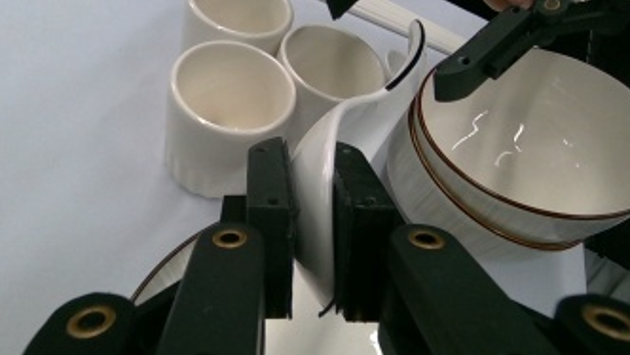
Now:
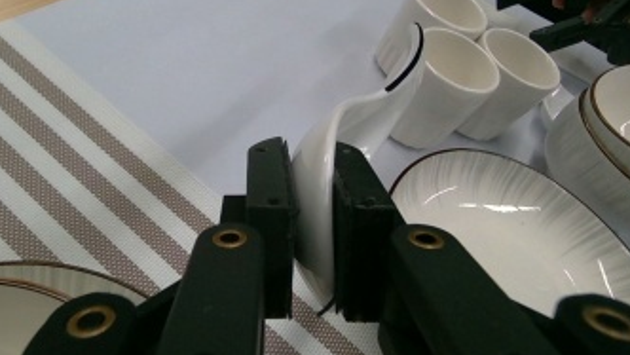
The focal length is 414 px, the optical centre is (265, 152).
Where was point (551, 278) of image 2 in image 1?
hidden
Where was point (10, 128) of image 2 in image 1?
out of view
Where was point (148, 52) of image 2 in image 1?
out of view
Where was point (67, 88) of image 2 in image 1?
out of view
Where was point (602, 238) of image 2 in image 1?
hidden
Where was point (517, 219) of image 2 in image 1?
hidden
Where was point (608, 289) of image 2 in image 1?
hidden
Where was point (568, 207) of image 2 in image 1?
hidden
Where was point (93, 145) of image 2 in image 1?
out of view
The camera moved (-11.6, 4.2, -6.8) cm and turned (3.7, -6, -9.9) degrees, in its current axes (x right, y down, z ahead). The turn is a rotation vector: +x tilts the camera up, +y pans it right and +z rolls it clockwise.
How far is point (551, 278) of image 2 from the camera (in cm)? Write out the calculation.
In image 1: hidden, so can't triangulate
Depth ≈ 25.5 cm
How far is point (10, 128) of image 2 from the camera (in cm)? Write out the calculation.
In image 1: out of view, so can't triangulate
Depth ≈ 23.0 cm
